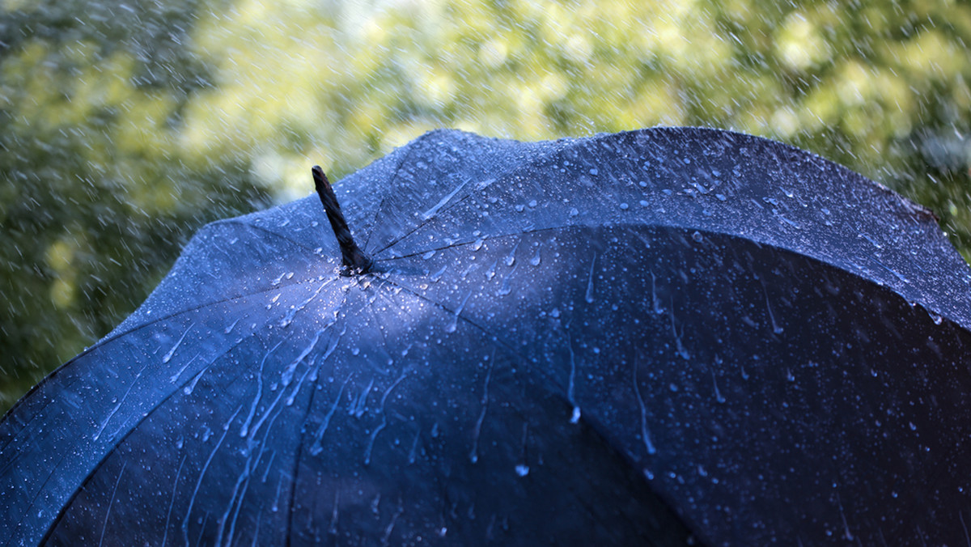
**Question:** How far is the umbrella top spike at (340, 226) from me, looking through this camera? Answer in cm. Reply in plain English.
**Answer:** From the lens, the umbrella top spike at (340, 226) is about 68.4 cm away.

